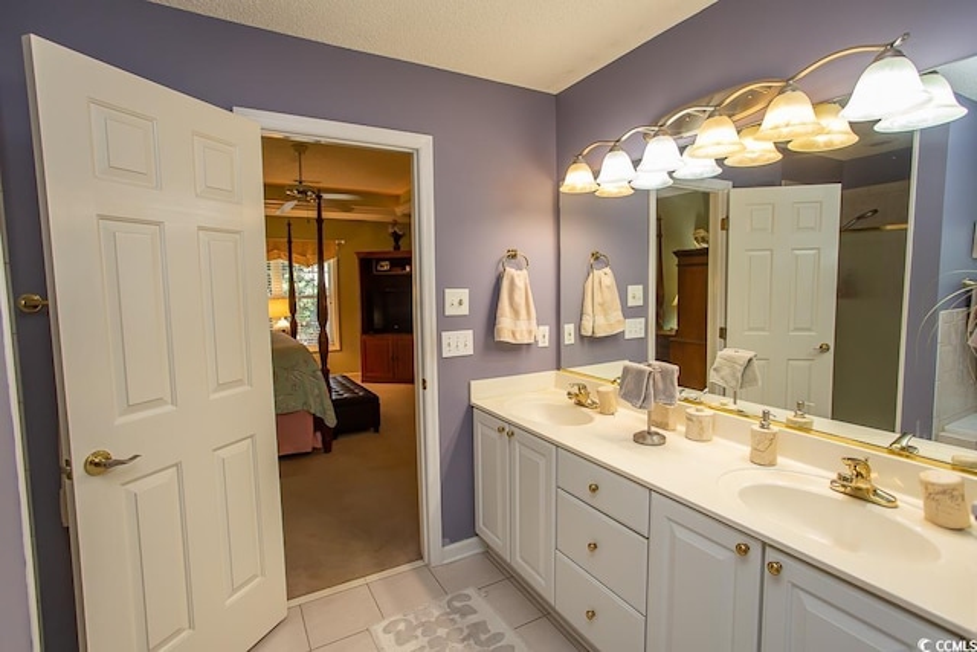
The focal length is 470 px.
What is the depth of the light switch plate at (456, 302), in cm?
238.5
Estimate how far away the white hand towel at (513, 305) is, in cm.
245.1
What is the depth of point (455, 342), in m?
2.408
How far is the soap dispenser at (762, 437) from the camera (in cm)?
152.1
